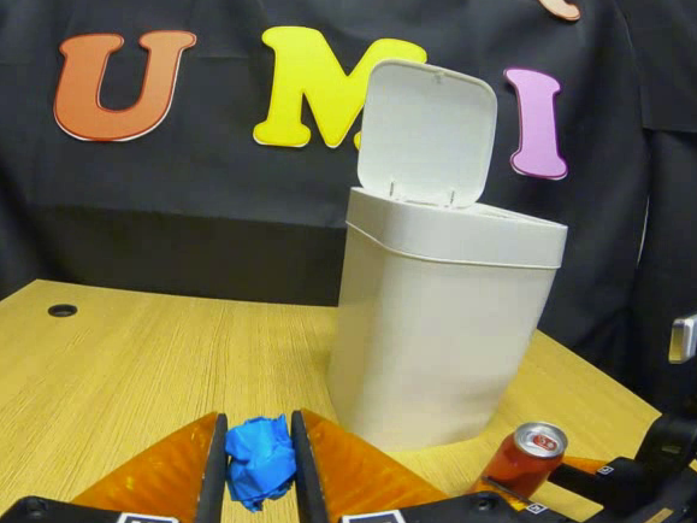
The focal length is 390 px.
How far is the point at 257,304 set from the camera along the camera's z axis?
2.294 feet

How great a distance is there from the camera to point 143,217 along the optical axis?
0.592m

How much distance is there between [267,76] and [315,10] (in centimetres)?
18.9

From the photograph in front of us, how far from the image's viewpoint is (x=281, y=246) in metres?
0.684

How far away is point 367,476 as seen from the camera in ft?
0.334

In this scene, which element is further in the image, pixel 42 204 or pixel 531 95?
pixel 531 95

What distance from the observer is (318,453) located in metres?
0.115

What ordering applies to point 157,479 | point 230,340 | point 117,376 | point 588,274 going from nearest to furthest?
point 157,479 < point 117,376 < point 230,340 < point 588,274

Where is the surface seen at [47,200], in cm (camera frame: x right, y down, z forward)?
(-52.4, -12.5, 51.8)

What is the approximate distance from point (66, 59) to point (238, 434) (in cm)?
76.8

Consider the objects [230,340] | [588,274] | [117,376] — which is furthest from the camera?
[588,274]

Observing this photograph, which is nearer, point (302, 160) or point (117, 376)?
point (117, 376)

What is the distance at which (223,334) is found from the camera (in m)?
0.582

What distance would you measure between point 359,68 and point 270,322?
1.801ft

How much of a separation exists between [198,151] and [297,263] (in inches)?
11.54

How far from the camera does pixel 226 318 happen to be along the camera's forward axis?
2.055ft

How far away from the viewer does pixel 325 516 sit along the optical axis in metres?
0.081

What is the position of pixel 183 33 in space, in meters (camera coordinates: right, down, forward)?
(-0.278, -0.487, 0.547)

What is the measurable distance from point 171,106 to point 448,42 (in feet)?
1.856

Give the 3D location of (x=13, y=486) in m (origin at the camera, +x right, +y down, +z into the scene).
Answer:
(-0.303, 0.259, 0.200)

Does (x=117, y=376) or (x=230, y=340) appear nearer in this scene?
(x=117, y=376)

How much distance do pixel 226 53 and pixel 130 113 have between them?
0.711 feet

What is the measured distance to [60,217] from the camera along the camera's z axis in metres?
0.536
